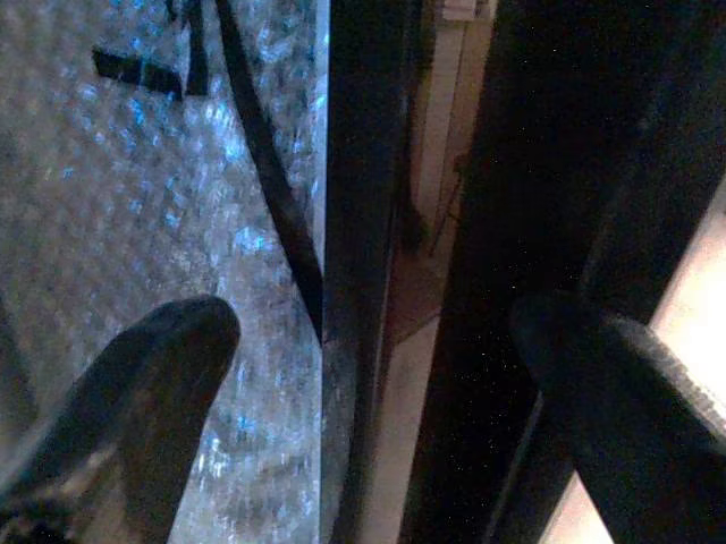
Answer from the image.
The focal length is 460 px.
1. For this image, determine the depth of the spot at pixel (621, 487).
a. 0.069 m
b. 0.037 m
a
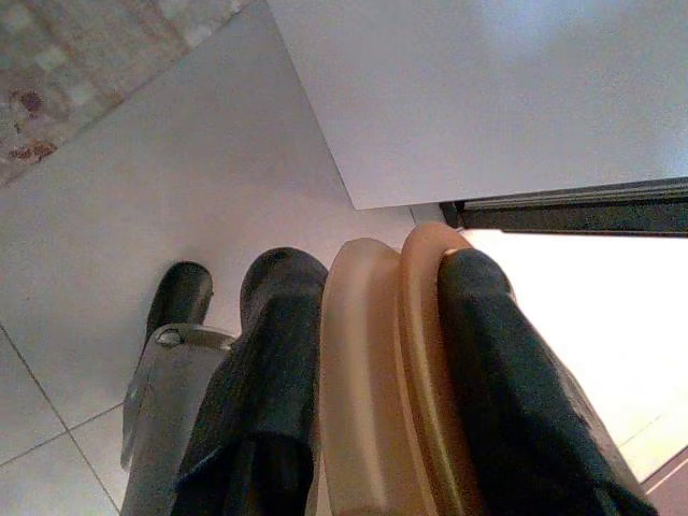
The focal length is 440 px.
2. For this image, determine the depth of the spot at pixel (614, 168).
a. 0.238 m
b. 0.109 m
a
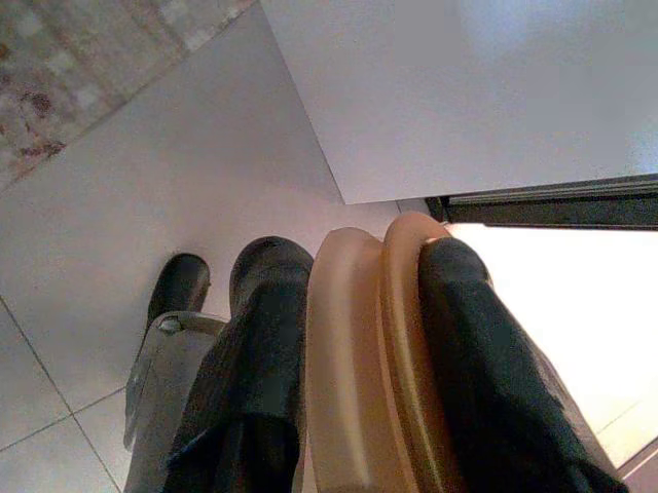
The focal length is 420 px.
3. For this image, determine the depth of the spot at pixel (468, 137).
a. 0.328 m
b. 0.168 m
a
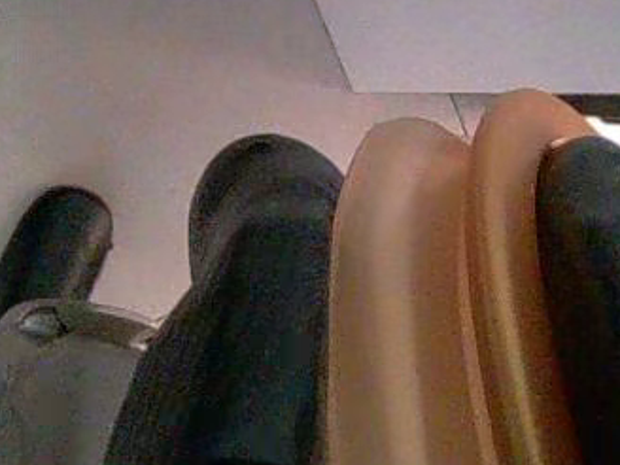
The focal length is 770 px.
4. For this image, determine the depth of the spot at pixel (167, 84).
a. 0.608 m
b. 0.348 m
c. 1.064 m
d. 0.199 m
a
